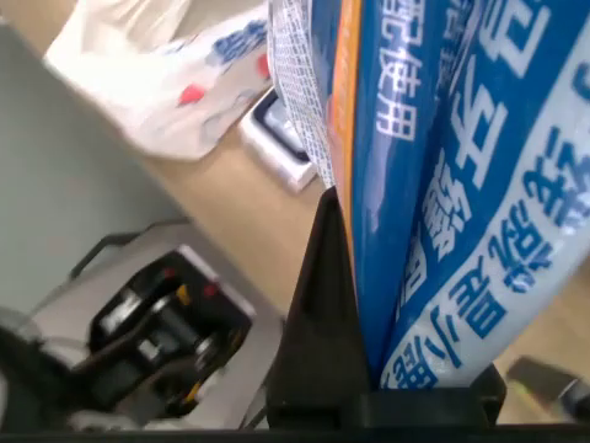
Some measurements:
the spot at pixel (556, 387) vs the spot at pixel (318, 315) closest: the spot at pixel (318, 315)
